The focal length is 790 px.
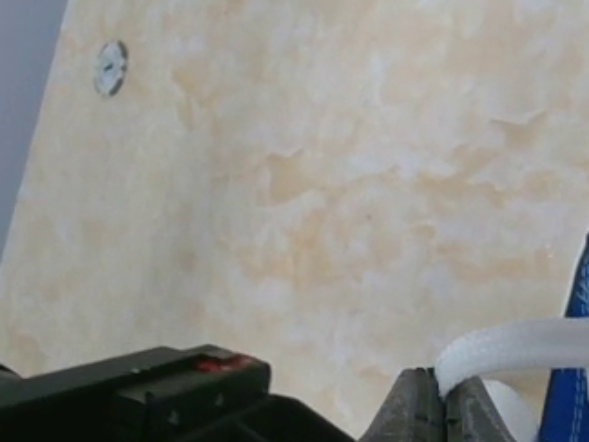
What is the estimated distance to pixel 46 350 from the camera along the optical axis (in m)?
0.620

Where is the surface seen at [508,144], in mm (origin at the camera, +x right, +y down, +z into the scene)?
(88, -32, 317)

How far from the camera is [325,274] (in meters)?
0.393

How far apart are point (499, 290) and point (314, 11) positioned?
7.72 inches

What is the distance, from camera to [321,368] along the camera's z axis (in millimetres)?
387

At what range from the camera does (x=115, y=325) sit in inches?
21.57

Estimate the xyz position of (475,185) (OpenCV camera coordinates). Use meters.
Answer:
(0.077, -0.015, 0.327)

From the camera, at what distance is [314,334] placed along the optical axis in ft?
1.290

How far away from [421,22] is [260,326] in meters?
0.178

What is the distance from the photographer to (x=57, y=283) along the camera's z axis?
0.621 m

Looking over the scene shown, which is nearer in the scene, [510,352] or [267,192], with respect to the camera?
[510,352]

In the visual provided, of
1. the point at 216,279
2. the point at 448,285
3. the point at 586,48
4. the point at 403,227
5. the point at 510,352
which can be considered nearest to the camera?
the point at 510,352

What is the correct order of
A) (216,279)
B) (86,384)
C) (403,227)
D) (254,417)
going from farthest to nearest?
(216,279) > (403,227) > (254,417) > (86,384)

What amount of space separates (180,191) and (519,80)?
251 mm

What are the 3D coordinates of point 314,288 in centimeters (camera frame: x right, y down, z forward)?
(1.1, 3.4, 39.8)

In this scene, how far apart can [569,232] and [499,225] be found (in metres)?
0.034

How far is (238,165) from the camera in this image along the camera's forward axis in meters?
0.464

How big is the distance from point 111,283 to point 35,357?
12.0 centimetres

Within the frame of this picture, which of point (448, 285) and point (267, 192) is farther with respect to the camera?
point (267, 192)

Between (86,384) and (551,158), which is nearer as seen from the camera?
(86,384)

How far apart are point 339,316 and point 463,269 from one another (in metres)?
0.078

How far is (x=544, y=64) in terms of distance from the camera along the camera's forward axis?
309 millimetres

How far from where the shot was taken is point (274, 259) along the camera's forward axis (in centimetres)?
42.7
